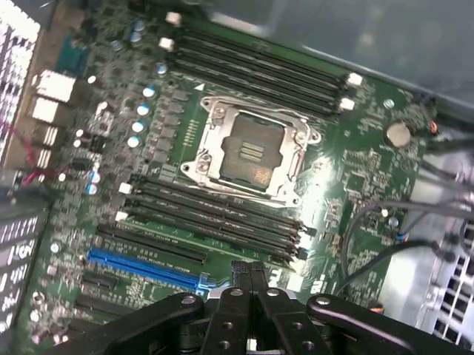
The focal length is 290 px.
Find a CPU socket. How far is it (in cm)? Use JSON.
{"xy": [252, 147], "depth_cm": 23.8}
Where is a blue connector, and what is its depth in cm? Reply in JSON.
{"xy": [114, 260], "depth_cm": 22.7}
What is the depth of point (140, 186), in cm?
23.1
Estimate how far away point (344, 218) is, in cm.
24.7
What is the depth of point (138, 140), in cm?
23.1
